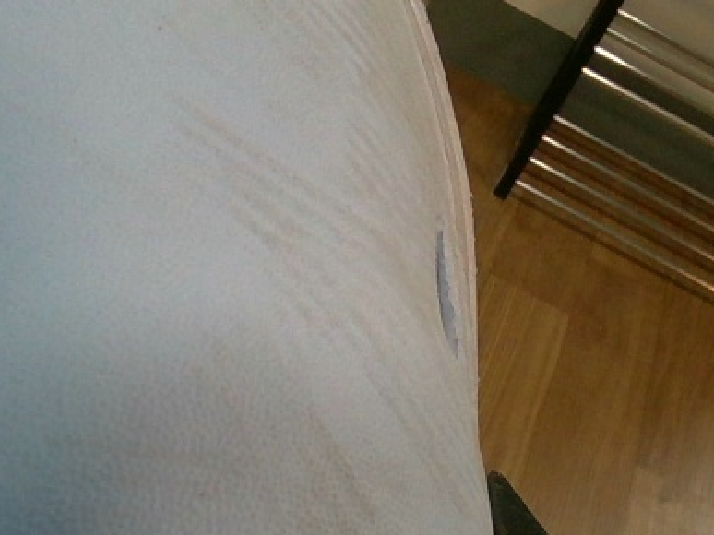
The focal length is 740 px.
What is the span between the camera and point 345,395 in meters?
0.064

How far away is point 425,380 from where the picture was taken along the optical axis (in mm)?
71

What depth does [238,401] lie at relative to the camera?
60mm

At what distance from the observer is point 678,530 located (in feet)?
2.047

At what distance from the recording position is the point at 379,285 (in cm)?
6.9

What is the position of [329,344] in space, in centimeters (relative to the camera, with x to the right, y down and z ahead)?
(-0.2, 0.7, 6.4)

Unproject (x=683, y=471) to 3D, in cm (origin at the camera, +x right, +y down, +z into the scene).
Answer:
(31.1, 19.4, 66.6)

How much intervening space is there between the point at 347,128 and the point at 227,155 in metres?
0.014

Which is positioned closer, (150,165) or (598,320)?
(150,165)

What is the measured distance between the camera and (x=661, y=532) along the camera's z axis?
61.8 cm

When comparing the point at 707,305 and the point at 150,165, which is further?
the point at 707,305

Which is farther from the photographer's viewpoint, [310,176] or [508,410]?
[508,410]

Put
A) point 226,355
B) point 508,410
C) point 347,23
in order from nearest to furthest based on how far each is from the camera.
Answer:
point 226,355
point 347,23
point 508,410

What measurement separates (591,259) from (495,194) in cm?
13.0

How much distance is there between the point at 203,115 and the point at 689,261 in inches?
35.36

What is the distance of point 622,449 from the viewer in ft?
2.172

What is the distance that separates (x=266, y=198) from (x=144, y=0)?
0.92 inches

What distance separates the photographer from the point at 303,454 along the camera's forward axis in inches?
2.39

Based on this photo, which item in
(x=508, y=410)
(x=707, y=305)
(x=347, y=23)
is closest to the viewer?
(x=347, y=23)

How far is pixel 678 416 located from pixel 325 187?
73.1 centimetres

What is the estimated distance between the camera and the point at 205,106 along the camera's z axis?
0.226 feet

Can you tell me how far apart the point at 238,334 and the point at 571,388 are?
674 millimetres

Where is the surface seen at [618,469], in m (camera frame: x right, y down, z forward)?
(0.241, 0.185, 0.648)
